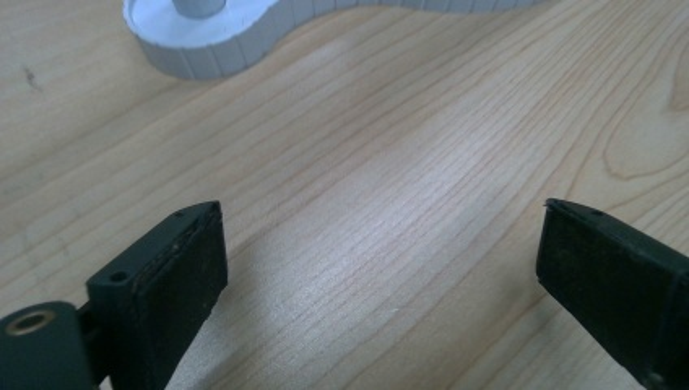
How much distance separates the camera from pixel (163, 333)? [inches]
2.5 in

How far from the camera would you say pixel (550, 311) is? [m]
0.098 m

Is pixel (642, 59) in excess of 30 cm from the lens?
nope

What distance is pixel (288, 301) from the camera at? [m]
0.100 m

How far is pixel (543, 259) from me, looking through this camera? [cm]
8.8 cm

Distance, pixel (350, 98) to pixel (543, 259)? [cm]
8.3 cm

